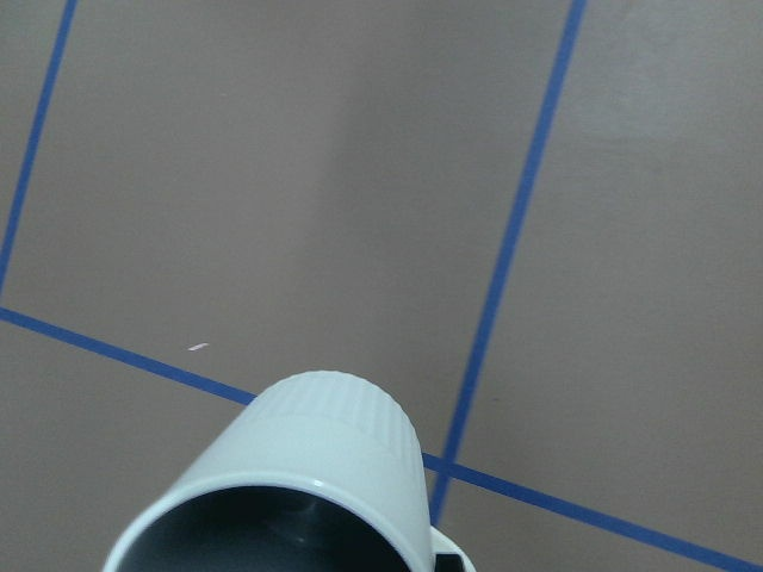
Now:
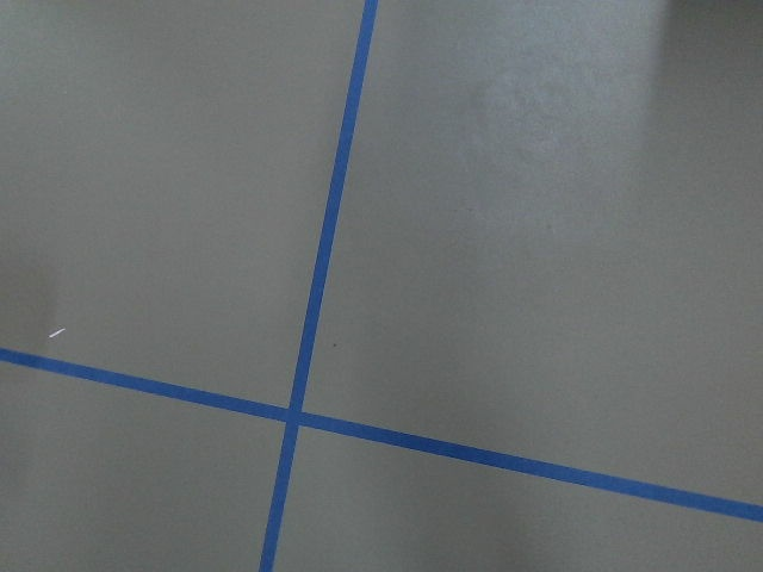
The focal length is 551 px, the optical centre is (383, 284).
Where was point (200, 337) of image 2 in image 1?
[351, 372]
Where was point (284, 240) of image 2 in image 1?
[451, 281]
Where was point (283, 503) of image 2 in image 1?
hidden
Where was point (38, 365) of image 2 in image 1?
[176, 377]
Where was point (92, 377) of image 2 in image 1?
[231, 397]
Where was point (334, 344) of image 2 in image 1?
[495, 399]
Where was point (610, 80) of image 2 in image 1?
out of view
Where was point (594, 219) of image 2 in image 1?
out of view
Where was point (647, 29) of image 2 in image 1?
out of view
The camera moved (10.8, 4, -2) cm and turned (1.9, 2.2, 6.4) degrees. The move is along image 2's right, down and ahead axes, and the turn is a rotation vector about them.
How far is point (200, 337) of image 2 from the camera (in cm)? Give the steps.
Same point in image 1: (351, 372)
Lens distortion: small
Without the rotation = (351, 372) rotated by (-1.9, -2.2, -6.4) degrees = (341, 395)
Parallax in x = 341 − 200 = 141 px
Pixels from centre = 341 − 383 = -42 px
Depth = (focal length × move right − pixels from centre × move ahead) / parallax = (551 × 10.8 − (-42) × (-2)) / 141 = (5950.8 − 84) / 141 = 5866.8 / 141 = 41.6 cm
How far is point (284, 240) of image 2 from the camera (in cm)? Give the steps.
Same point in image 1: (451, 281)
Lens distortion: small
Without the rotation = (451, 281) rotated by (-1.9, -2.2, -6.4) degrees = (430, 293)
Parallax in x = 430 − 284 = 146 px
Pixels from centre = 430 − 383 = 47 px
Depth = (focal length × move right − pixels from centre × move ahead) / parallax = (551 × 10.8 − 47 × (-2)) / 146 = (5950.8 − (-94)) / 146 = 6044.8 / 146 = 41.4 cm
